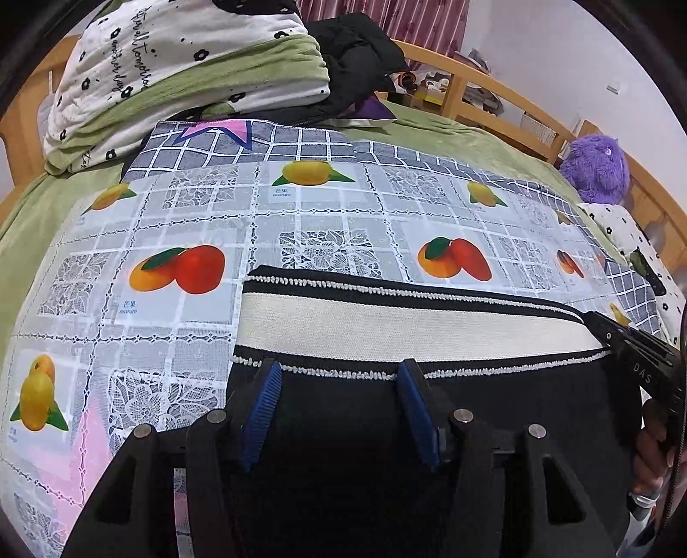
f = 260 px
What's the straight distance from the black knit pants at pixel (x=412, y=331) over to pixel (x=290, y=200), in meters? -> 0.177 meters.
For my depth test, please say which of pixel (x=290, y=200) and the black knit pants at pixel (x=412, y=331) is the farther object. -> Pixel (x=290, y=200).
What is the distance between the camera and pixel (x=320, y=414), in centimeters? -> 10.7 centimeters.
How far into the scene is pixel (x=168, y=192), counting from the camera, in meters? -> 0.222 meters.
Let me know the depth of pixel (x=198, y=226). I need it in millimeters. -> 206 millimeters.
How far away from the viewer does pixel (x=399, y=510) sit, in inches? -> 3.4 inches.
